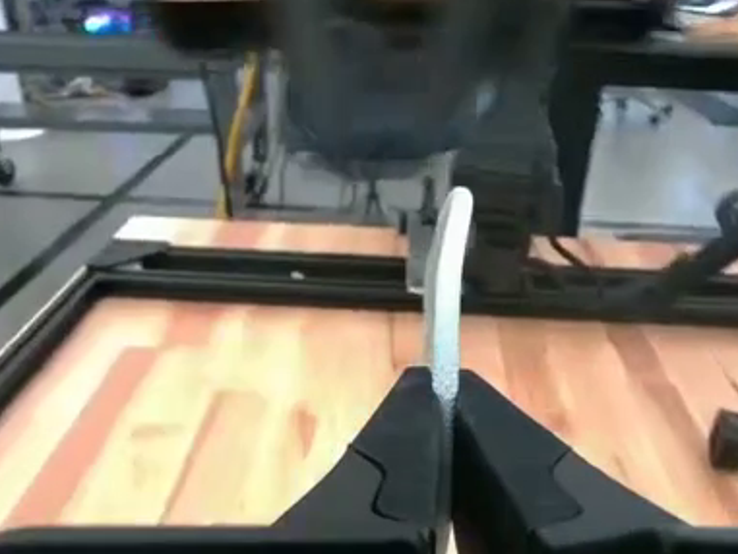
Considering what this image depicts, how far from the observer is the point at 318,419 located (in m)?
0.441

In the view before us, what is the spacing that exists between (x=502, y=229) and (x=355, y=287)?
5.61 inches

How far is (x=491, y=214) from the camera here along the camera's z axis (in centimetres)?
53.4

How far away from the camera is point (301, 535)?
0.113 ft

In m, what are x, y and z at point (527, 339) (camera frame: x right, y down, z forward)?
(0.136, 0.054, 0.532)

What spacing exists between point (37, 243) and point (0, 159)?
2.528 feet

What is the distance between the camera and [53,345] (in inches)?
20.12

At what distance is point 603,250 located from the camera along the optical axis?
67.3 cm

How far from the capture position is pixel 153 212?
252.7cm

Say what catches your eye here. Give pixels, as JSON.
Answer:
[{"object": "white cable", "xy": [446, 297]}]

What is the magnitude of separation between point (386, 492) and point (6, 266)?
2407 millimetres

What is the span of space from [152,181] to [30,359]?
248.2 centimetres

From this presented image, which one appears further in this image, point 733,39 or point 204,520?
point 733,39

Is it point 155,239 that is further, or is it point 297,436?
point 155,239

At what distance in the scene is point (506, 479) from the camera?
0.223ft

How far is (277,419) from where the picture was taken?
440 mm

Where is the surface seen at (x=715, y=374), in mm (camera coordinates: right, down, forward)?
(281, 79, 495)

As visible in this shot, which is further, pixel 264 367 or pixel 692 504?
pixel 264 367
